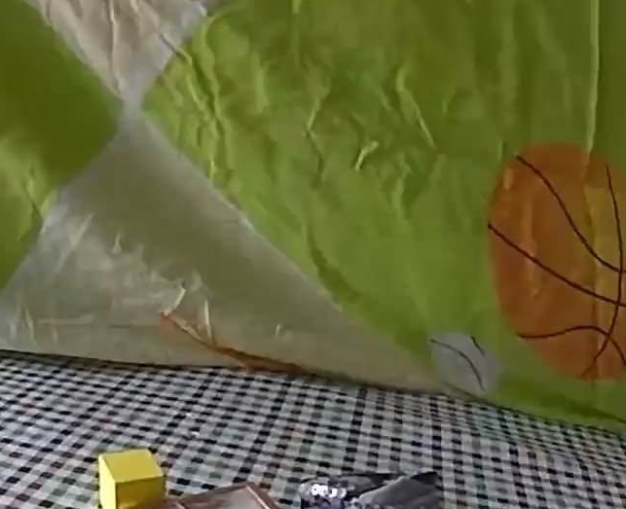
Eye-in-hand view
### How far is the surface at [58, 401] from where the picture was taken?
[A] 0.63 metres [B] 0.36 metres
B

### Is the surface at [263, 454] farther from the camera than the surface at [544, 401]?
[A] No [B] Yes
A

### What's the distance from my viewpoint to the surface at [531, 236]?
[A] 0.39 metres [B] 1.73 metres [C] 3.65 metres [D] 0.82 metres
A

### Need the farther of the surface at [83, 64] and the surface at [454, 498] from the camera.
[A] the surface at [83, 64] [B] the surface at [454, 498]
A

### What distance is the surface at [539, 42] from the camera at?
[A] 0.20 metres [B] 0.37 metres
B

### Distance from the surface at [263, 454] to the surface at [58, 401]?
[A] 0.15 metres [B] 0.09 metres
A

